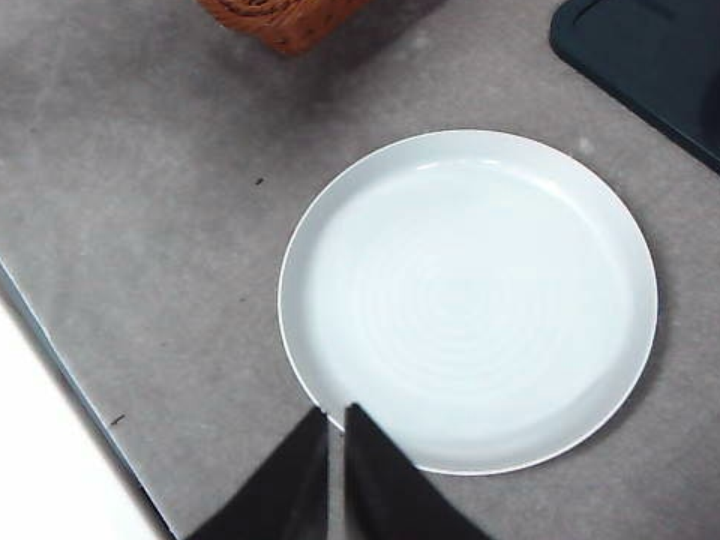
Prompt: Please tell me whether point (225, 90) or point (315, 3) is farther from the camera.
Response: Point (225, 90)

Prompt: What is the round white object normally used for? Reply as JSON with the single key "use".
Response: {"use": "serving or holding food"}

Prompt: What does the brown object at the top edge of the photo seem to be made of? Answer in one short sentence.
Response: It seems to be made of woven wicker or a similar material.

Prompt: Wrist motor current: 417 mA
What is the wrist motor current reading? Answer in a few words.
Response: 417 mA

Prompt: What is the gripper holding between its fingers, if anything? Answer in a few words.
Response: Nothing, it's empty.

